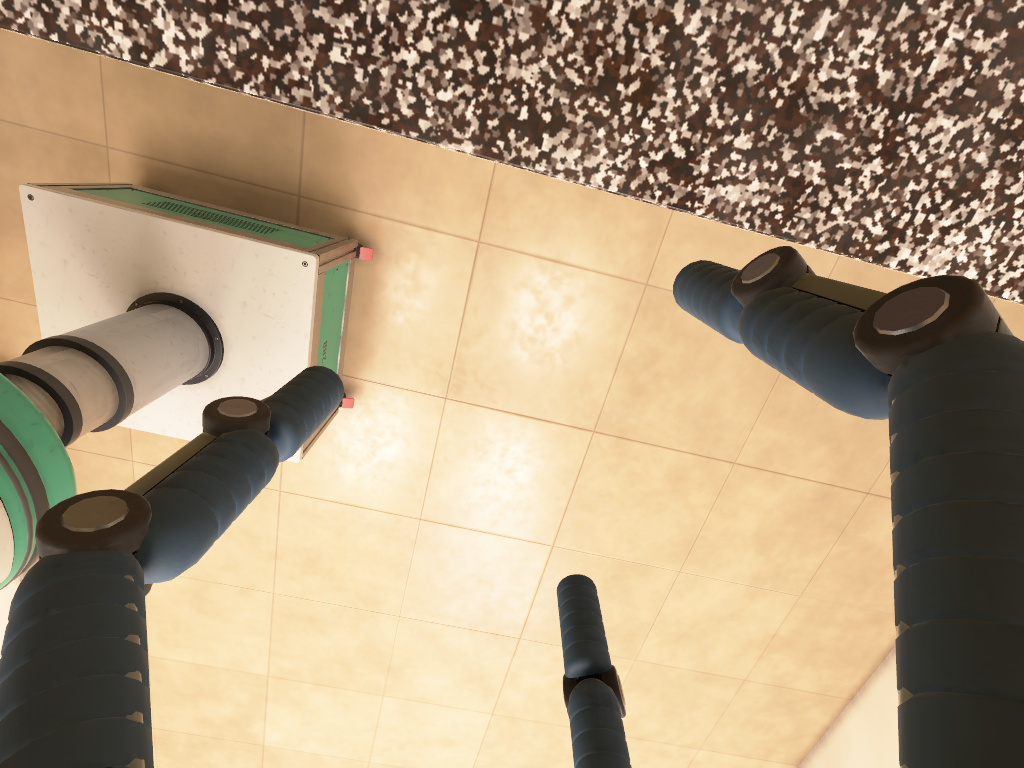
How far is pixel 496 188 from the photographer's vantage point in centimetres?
115.8

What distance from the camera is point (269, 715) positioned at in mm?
1954

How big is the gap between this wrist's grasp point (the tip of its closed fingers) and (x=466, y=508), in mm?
1429

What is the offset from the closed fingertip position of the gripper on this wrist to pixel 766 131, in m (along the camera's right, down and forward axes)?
(0.159, -0.181, 0.143)

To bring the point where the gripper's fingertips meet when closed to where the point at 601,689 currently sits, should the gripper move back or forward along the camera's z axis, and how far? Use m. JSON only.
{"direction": "back", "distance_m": 0.020}

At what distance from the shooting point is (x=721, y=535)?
1566 millimetres

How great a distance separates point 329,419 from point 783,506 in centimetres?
140.4

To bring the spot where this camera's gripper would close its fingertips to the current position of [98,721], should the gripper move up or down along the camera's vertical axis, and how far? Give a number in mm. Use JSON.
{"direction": "down", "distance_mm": 22}

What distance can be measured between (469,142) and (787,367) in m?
0.287

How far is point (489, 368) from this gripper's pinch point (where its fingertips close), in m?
1.180

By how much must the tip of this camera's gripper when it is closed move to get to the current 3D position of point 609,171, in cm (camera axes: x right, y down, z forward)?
(5.9, -16.0, 15.4)

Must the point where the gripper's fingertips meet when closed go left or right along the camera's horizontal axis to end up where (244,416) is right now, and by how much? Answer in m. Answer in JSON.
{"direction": "left", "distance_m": 0.072}

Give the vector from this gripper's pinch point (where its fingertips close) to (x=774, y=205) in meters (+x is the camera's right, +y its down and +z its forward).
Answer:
(0.174, -0.140, 0.161)

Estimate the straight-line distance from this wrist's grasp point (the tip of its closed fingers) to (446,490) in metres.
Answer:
1.395

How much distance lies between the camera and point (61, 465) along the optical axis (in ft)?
1.836

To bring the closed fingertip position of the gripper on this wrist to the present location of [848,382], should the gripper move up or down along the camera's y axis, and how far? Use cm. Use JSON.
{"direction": "up", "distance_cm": 1.8}

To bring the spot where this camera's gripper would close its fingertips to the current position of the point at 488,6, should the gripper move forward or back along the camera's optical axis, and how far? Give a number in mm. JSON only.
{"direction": "forward", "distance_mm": 119}

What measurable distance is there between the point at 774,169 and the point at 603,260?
36.32 inches

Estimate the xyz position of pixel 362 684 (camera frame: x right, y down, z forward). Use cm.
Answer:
(-58.8, 118.1, 187.3)

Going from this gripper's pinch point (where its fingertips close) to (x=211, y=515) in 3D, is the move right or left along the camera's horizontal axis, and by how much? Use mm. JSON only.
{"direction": "left", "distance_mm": 65}
